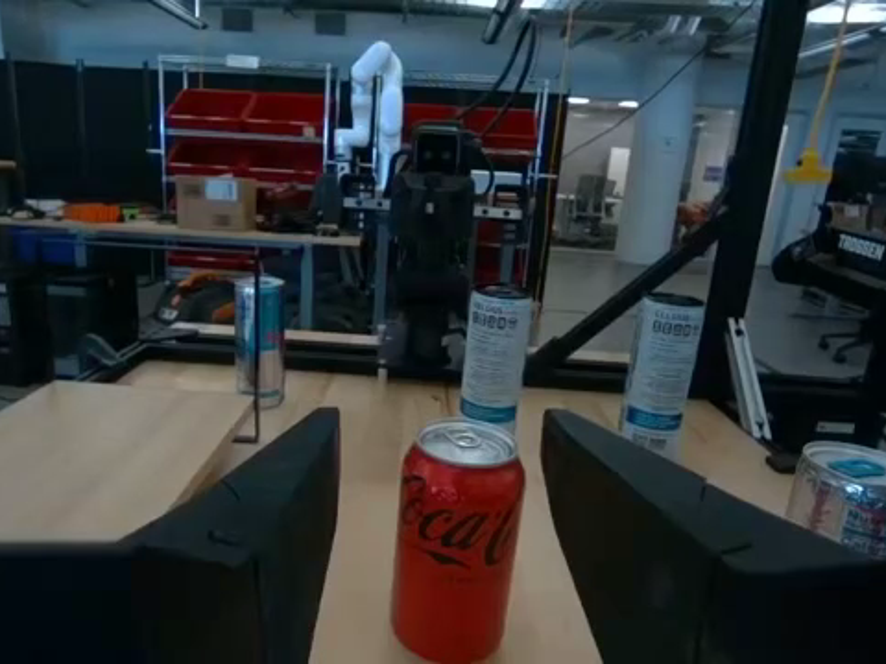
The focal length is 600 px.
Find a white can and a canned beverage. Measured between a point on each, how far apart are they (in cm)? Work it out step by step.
White can: at (669, 323), depth ≈ 53.8 cm
Canned beverage: at (460, 469), depth ≈ 27.7 cm
Difference in the image plane ≈ 22.7 cm
Depth difference = 53.8 - 27.7 = 26.1 cm
Total distance = sqrt(difference in the image plane^2 + depth difference^2) = sqrt(22.7^2 + 26.1^2) = 34.6 cm
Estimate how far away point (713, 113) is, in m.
4.572
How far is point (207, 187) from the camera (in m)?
2.668
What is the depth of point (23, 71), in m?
3.728
